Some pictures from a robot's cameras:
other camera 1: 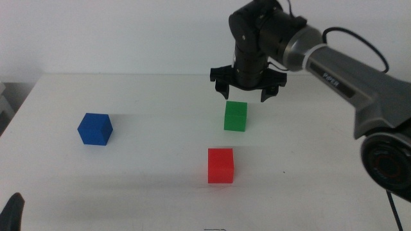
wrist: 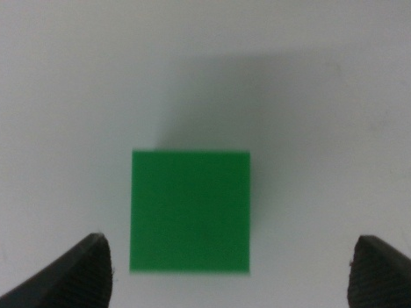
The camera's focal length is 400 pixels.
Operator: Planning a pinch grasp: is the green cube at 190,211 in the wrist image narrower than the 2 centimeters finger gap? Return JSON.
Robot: {"value": false}
